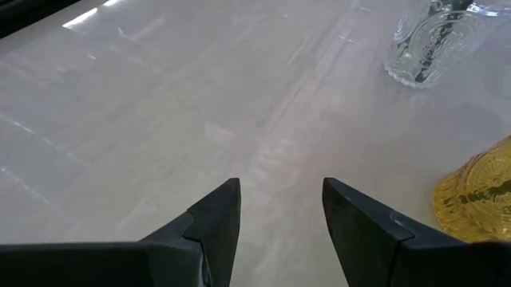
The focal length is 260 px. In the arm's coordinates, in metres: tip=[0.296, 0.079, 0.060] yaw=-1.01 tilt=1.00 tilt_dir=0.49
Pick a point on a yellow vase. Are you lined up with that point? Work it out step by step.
Yellow vase: at (473, 191)
Spot straight below the gripper: (264, 237)
Gap right in the picture ≈ 0.117 m
Gap up in the picture ≈ 0.017 m
Picture right, in the arm's axes = (cos(yaw), sin(yaw)) = (cos(-1.01), sin(-1.01)) = (0.532, -0.847)
Picture up, in the arm's axes = (-sin(yaw), cos(yaw)) = (0.847, 0.532)
Move = gap right * picture right + gap up * picture up = 0.117 * (0.532, -0.847) + 0.017 * (0.847, 0.532) = (0.077, -0.090) m
Goal = tip + move = (0.296, 0.079) + (0.077, -0.090) = (0.373, -0.011) m
Distance to move = sqrt(0.077^2 + (-0.090)^2) = 0.118 m
Lined up (within 0.02 m)? 0.118 >= 0.02, so no
